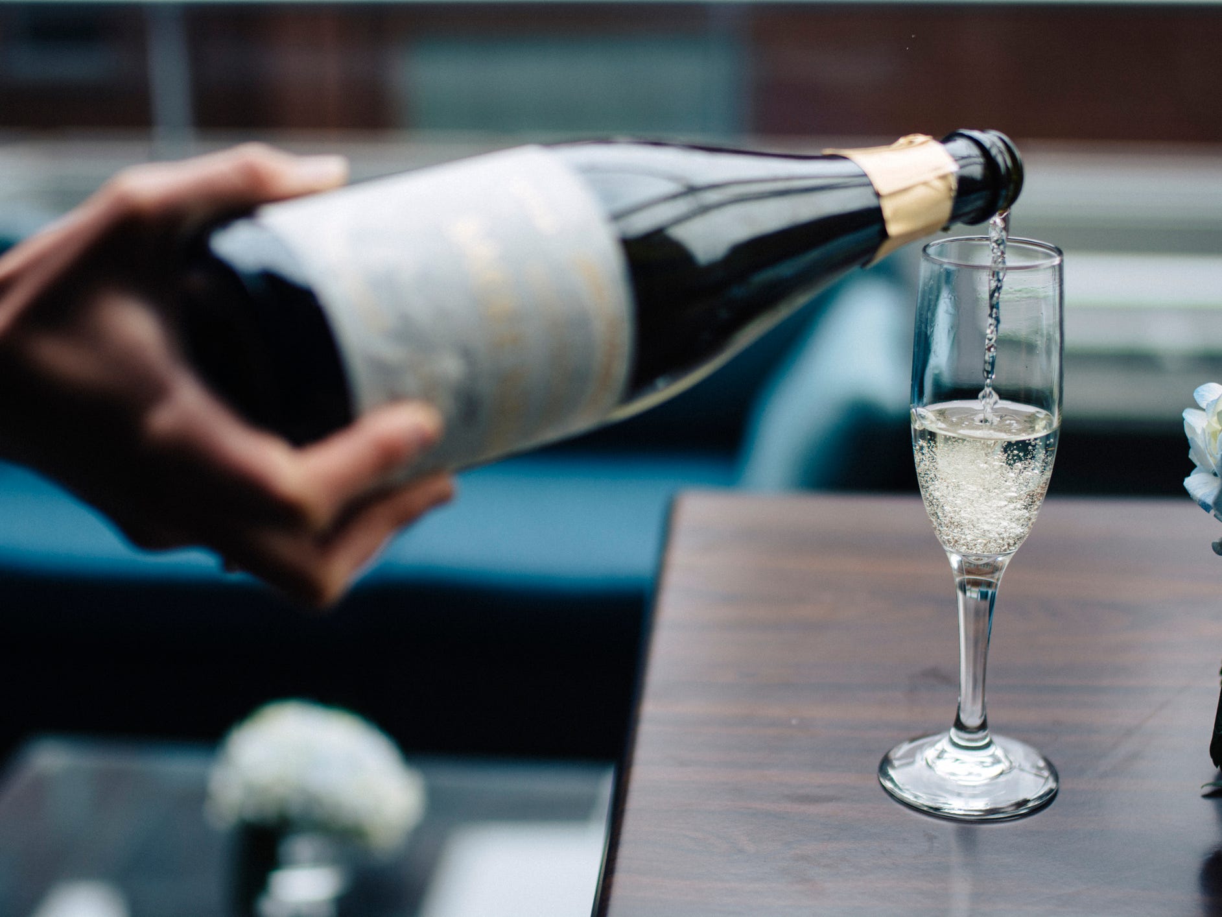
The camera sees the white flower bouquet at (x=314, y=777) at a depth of one hundred nineteen centimetres.
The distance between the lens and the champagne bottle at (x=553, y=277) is fifty-five centimetres.
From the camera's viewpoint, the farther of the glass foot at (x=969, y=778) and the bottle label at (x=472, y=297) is the glass foot.
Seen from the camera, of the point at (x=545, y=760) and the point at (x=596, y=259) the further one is the point at (x=545, y=760).
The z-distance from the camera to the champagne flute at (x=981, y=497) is sixty-one centimetres.
